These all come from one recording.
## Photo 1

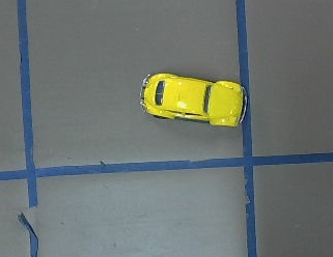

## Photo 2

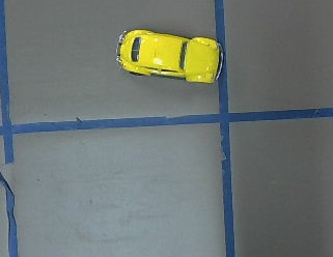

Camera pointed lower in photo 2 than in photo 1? yes
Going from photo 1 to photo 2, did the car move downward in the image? no
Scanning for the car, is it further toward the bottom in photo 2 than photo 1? no
